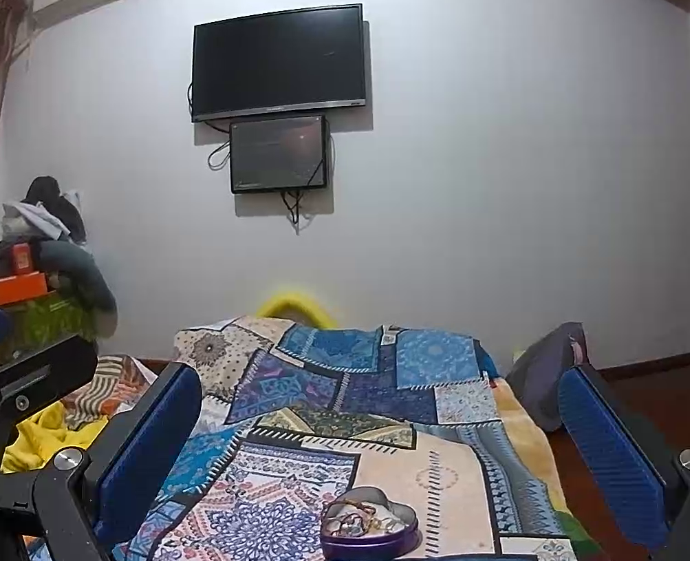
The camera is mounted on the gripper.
Prompt: Check: the cluttered stand at (32,277) nearer than 0.7 meters to camera? Yes or no?
Response: no

Prompt: Give the depth of the spot at (362,277) relative to the camera. (Unit: metres) Roughly is fine.
Response: approx. 1.7 meters

Prompt: Check: the spot at (119,308) nearer than 0.9 meters to camera? Yes or no?
Response: no

Prompt: I need to know which is nearer the camera, the spot at (584,408) or the spot at (521,538).
Response: the spot at (584,408)

Prompt: The spot at (554,246) closer than the spot at (351,486)? Yes or no?
Response: no

Prompt: How far does the camera sit from the spot at (521,108) (metres)? Roughly is fine.
Response: approx. 1.5 meters

Prompt: Length of the straight line joining the spot at (554,246) and the spot at (119,308) (metres)? Roughly is fine.
Response: approx. 2.0 meters

